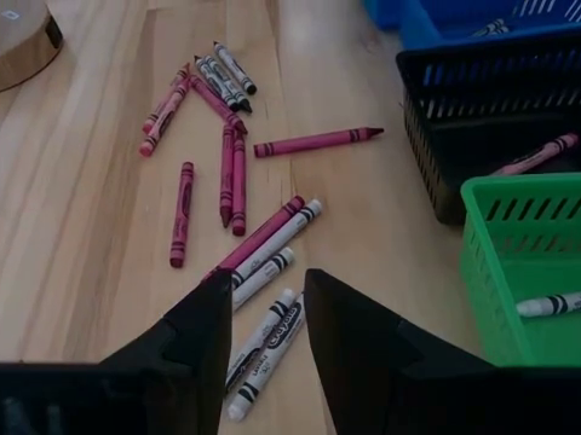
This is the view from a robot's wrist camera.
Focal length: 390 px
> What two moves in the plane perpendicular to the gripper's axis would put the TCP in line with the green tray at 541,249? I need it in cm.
14.8 centimetres right, then 2.7 centimetres down
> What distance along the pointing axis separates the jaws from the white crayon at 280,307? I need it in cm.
8.3 centimetres
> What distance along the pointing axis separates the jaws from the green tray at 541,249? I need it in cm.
8.8 centimetres
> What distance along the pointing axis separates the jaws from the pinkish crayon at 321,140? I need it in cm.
18.4 centimetres
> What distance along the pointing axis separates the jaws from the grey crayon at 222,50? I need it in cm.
29.7 centimetres
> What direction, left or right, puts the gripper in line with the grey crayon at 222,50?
Left
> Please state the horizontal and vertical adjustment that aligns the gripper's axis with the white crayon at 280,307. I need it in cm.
1.3 centimetres right, then 5.9 centimetres down
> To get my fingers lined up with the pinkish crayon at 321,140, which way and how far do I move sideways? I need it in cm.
4.9 centimetres right
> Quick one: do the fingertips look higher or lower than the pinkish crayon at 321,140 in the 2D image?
Lower
